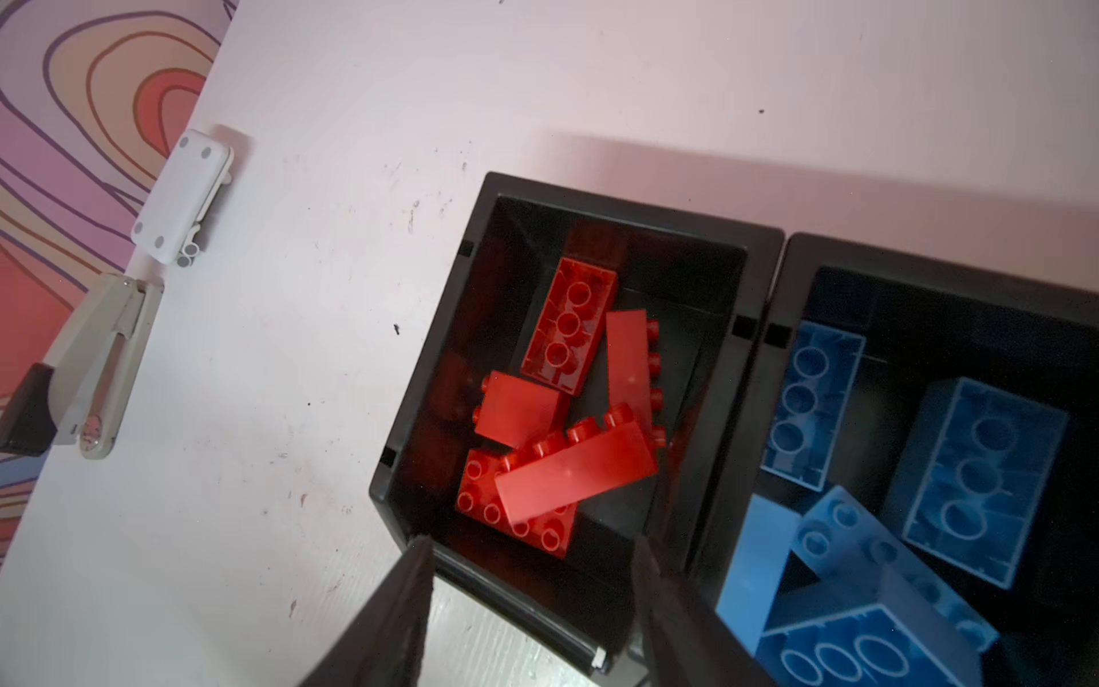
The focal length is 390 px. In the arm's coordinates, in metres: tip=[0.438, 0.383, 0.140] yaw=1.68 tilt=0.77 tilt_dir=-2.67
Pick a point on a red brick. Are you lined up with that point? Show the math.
Red brick: pixel (577, 470)
Spot straight below the gripper: (596, 496)
Error right in the picture: about 0.002 m
Error up in the picture: about 0.017 m
Picture right, in the arm's axes = (cos(yaw), sin(yaw)) = (cos(1.68), sin(1.68)) = (-0.109, 0.994)
Picture up, in the arm's axes = (-sin(yaw), cos(yaw)) = (-0.994, -0.109)
Move = error right * picture right + error up * picture up = 0.002 * (-0.109, 0.994) + 0.017 * (-0.994, -0.109) = (-0.017, 0.000) m
Goal = tip + move = (0.438, 0.383) + (-0.017, 0.000) = (0.421, 0.383) m
Distance to move = sqrt((-0.017)^2 + 0.000^2) = 0.017 m
Lined up (within 0.02 m)? 0.017 < 0.02, so yes
